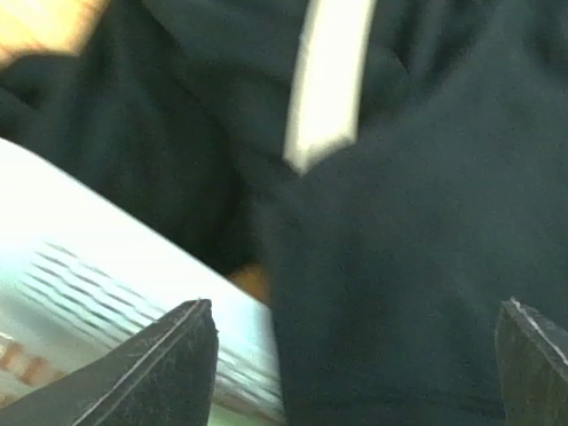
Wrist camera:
How far is the point at (505, 66) from me, looking through this camera? Round it. Roughly 23 centimetres
What is the distance between the camera and the point at (316, 83)? Round it. Roughly 23 centimetres
The point at (557, 33) is how far from the camera? Round it. Roughly 24 centimetres
How far away does the point at (279, 301) sit from the point where this was shot? Round it. Roughly 19 centimetres
How far are the point at (279, 301) and the point at (313, 372) from each other? Round it. Roughly 2 centimetres
